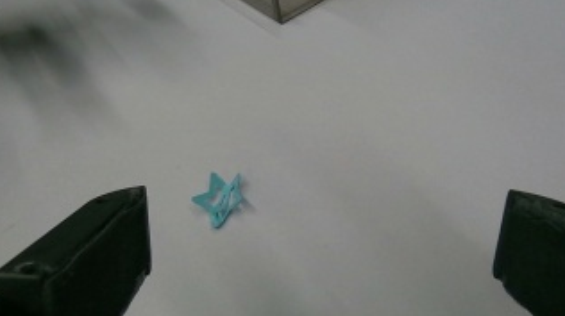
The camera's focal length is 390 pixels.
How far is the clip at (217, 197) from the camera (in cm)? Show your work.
True size ≈ 2.5 cm
Edges: (205, 211), (239, 173)
Size in pixels = sqrt((239 - 205)^2 + (211 - 173)^2) = 51 px
Distance = focal length * true size / size in pixels = 390 * 2.5 / 51 = 19.1 cm
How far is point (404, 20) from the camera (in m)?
0.275
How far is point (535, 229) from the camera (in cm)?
8.0
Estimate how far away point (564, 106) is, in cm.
20.6
